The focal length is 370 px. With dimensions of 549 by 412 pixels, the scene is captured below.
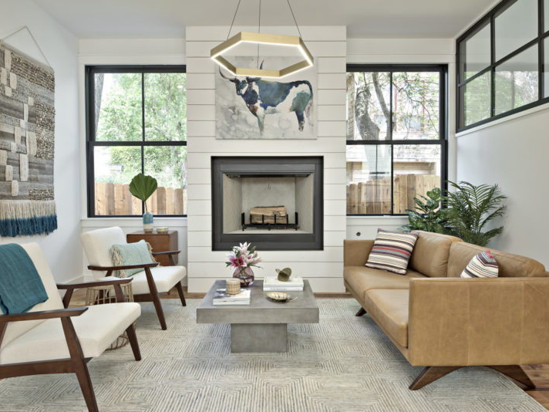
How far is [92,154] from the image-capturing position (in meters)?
4.63

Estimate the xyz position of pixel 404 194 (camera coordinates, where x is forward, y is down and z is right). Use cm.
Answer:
(470, -14, 165)

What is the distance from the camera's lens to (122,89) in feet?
15.3

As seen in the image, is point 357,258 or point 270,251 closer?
point 357,258

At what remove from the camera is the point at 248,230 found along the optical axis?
4525mm

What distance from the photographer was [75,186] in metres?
4.46

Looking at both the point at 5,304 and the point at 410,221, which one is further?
the point at 410,221

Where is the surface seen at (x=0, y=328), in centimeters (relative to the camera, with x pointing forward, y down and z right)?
(172, 58, -131)

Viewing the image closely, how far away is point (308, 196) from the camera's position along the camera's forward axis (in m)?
4.41

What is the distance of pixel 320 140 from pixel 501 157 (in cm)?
182

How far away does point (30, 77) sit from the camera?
353 cm

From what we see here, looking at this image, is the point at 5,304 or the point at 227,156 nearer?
the point at 5,304

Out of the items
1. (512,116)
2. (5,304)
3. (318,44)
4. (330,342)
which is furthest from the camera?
(318,44)

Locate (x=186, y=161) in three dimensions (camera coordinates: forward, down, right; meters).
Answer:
(4.40, -0.53, -1.06)

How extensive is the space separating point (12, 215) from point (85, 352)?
213 centimetres

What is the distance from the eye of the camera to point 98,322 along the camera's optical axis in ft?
6.51

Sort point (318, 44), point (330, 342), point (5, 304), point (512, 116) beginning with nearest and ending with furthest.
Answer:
point (5, 304) → point (330, 342) → point (512, 116) → point (318, 44)

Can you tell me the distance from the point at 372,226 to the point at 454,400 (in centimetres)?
276

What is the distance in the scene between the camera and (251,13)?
3.90 m

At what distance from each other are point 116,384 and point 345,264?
225 centimetres

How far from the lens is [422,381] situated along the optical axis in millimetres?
2073

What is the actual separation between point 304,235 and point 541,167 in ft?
7.62

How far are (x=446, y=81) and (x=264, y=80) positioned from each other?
2340mm
